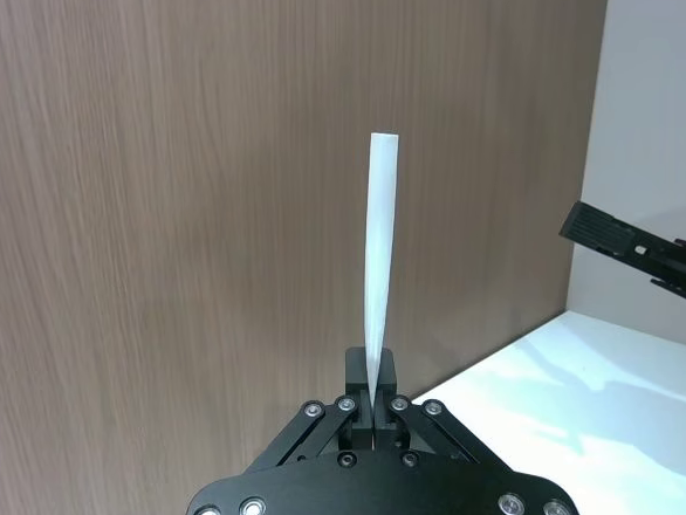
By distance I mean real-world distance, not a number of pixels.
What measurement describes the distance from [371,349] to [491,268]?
0.52 metres

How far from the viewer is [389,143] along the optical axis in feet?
0.48

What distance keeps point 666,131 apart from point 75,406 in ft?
2.62

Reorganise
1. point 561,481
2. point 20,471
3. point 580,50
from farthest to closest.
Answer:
point 580,50, point 561,481, point 20,471

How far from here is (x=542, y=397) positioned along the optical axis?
576mm

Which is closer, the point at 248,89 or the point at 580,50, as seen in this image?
the point at 248,89

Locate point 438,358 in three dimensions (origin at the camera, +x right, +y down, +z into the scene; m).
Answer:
(0.125, 0.132, 0.598)

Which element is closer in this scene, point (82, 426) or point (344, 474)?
point (344, 474)

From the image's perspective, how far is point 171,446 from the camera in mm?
371

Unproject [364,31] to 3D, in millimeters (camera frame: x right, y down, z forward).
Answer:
(19, -199, 404)

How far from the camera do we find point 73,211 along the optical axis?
0.948 ft

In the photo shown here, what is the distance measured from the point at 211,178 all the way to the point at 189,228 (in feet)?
0.13

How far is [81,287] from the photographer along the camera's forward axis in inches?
11.89

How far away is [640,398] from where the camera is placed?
571 mm

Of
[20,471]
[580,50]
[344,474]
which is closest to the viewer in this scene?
[344,474]

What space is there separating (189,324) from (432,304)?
307 millimetres

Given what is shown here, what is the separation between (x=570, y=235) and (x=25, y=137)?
0.30 meters

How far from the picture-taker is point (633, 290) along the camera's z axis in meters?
0.75

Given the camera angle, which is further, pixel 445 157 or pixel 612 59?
pixel 612 59

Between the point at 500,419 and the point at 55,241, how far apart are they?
0.48m

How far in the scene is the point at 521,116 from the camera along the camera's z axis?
601 mm

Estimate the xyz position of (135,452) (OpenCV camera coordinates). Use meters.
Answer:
(-0.159, 0.150, 0.352)

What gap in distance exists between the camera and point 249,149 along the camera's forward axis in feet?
1.18
